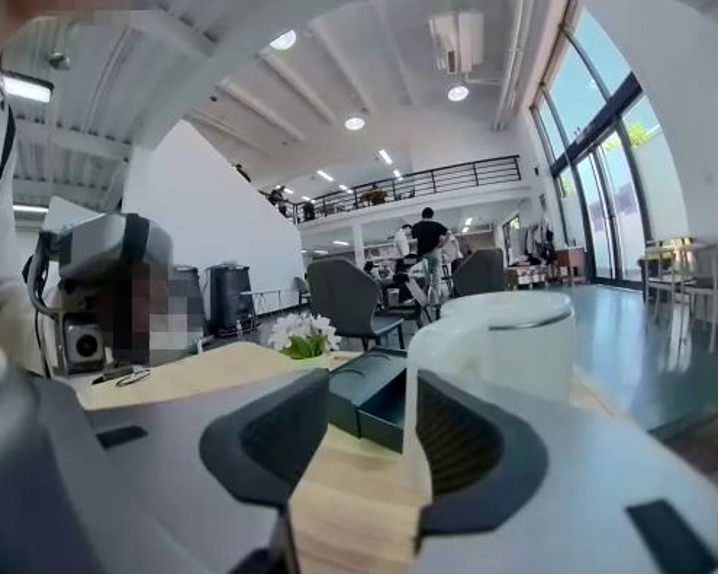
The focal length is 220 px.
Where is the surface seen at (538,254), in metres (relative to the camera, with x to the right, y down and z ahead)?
(3.982, -0.640, 3.977)

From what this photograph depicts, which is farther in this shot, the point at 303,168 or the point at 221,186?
the point at 303,168

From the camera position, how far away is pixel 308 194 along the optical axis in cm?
753.5

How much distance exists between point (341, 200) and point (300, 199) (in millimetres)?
1678

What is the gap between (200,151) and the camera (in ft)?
9.343

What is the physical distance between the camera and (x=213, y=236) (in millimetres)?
3137

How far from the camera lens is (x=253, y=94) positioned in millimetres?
4370

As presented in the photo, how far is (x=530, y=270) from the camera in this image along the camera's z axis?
3.697m

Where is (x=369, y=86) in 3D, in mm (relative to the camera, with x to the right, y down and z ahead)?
(242, -5505, 4597)

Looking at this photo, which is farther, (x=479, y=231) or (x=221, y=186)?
(x=479, y=231)

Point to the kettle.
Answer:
[515,345]

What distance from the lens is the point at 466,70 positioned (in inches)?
126.52

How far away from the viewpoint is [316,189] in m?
7.365

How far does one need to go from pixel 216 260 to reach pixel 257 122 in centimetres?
519.5

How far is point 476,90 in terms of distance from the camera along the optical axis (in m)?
4.039

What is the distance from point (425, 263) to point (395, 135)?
19.281 ft

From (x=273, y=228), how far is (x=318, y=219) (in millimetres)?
2809

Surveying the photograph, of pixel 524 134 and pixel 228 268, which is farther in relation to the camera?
pixel 524 134
